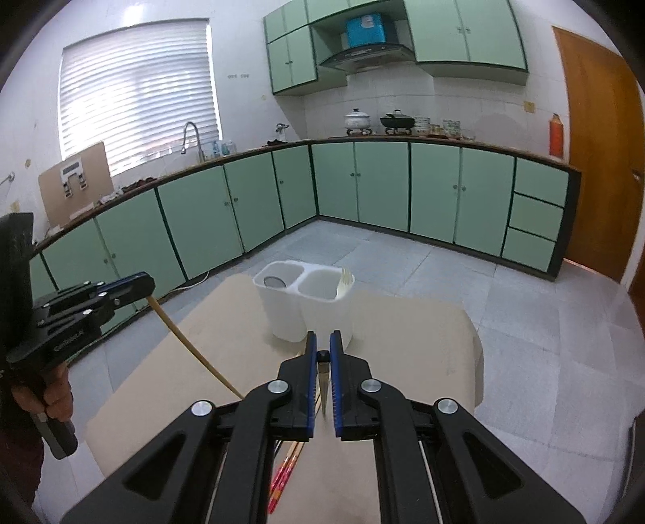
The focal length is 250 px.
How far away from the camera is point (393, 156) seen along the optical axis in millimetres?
1537

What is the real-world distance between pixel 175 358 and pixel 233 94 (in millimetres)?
2310

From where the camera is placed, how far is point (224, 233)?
1594 millimetres

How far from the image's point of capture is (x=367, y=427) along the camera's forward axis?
62mm

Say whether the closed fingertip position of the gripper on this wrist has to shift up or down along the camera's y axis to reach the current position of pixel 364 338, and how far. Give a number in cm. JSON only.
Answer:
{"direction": "down", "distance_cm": 7.0}

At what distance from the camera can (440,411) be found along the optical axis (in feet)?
0.200

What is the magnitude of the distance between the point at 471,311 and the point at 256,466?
128.2cm

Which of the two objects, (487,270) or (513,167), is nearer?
(513,167)

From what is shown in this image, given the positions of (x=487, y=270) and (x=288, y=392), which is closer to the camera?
(x=288, y=392)

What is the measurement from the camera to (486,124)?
4.363ft

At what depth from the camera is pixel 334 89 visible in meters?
2.011

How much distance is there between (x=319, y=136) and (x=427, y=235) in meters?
1.670

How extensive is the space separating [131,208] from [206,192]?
506mm

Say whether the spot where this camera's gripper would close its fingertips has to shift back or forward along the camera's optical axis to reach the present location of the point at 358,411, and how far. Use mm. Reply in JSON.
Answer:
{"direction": "back", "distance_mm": 61}

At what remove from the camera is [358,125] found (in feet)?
5.840

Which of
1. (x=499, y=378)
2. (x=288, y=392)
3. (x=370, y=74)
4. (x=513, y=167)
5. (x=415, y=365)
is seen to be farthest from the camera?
(x=370, y=74)

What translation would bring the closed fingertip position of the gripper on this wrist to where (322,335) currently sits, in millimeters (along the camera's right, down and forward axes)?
(-1, 52, 225)

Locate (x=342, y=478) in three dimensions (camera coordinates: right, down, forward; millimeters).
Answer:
(22, 231, 209)

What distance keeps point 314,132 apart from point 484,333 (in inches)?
100.12

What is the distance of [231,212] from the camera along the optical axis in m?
1.577

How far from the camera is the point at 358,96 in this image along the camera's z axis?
1913 mm

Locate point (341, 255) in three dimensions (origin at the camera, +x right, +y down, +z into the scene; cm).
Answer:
(13.0, -13.1, 169.2)

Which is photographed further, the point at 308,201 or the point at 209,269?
the point at 308,201

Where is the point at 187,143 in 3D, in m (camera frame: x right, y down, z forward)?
(-1.095, -1.059, 1.581)

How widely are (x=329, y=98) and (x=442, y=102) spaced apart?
46.62 inches

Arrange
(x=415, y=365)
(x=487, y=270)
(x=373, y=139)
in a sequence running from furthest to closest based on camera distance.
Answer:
(x=373, y=139)
(x=487, y=270)
(x=415, y=365)

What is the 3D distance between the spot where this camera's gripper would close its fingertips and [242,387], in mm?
273
